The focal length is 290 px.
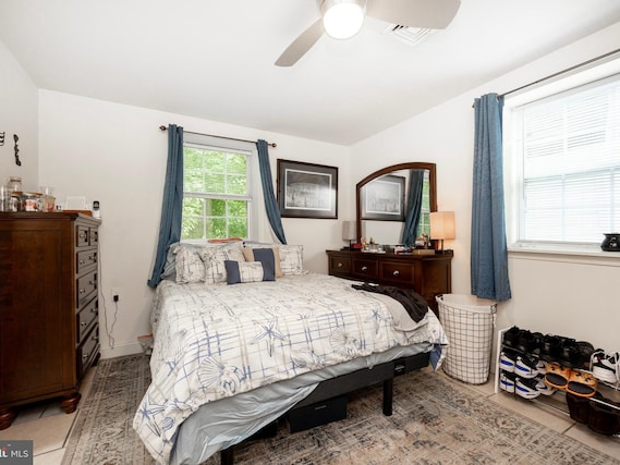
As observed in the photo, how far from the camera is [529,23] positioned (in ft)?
6.19

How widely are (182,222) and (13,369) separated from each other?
6.01 ft

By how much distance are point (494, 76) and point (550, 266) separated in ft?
5.40

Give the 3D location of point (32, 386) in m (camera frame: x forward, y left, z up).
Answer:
(1.79, 1.75, -0.97)

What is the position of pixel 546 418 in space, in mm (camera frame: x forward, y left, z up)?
(1896, -1531, -1208)

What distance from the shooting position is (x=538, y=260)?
2293mm

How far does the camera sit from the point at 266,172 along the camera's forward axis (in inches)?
143

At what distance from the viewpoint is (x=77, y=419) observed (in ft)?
6.05

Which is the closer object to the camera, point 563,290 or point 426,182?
point 563,290

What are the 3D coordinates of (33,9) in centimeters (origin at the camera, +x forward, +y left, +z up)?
(171, 166, 134)

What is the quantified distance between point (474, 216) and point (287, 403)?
2.19m

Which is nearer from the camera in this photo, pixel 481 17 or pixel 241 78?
pixel 481 17

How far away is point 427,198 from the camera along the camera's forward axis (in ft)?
10.4

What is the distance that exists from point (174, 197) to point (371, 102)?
2.30m

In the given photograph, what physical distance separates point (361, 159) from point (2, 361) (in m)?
4.04

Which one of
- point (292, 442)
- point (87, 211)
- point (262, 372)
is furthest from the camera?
point (87, 211)

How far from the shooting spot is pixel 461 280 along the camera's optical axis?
284cm

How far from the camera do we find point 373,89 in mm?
2733

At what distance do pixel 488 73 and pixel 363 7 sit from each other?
170 centimetres

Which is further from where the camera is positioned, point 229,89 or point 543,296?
point 229,89

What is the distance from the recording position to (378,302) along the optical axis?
6.28ft

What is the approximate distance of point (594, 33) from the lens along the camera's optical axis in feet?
6.54

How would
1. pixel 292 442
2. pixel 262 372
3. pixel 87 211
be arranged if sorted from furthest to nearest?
pixel 87 211 → pixel 292 442 → pixel 262 372
